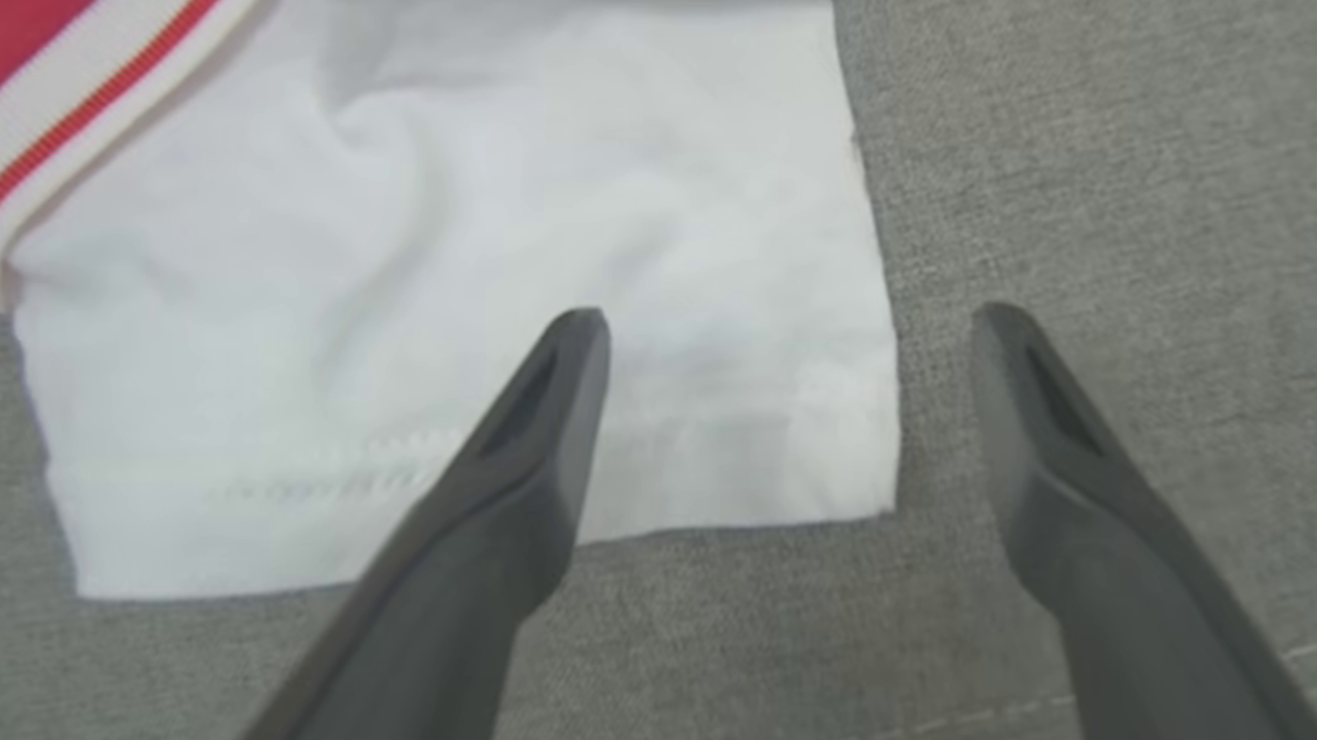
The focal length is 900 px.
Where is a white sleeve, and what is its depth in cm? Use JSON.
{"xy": [486, 214], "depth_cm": 12.3}
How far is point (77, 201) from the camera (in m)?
0.121
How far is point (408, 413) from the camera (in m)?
0.115
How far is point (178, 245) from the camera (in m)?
0.118
